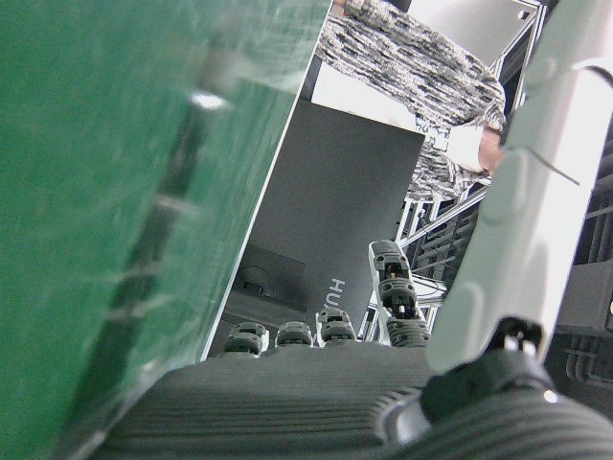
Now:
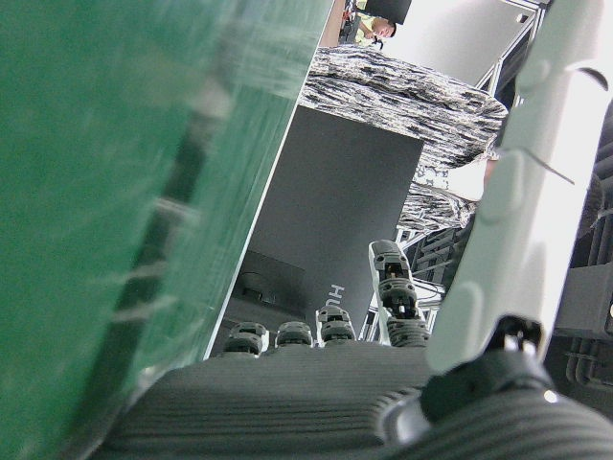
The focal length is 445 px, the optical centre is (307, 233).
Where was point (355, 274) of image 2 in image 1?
[356, 268]
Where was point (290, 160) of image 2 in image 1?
[291, 154]
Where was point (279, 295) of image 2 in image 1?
[279, 289]
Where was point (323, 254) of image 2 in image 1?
[323, 248]
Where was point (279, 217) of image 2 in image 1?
[279, 210]
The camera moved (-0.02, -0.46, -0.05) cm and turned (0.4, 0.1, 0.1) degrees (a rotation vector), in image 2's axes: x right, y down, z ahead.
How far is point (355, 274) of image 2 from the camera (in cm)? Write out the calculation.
Match in image 1: (356, 268)
Lens distortion: small
Corrected for the turn = (356, 268) rotated by (-0.4, -0.1, -0.1) degrees = (355, 271)
Shift in y = 271 − 274 = -3 px, too small to triangulate
Estimated depth ≈ 58.9 cm
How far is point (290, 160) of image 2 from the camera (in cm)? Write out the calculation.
Match in image 1: (291, 154)
Lens distortion: small
Corrected for the turn = (291, 154) rotated by (-0.4, -0.1, -0.1) degrees = (290, 157)
Shift in y = 157 − 160 = -3 px, too small to triangulate
Estimated depth ≈ 58.9 cm
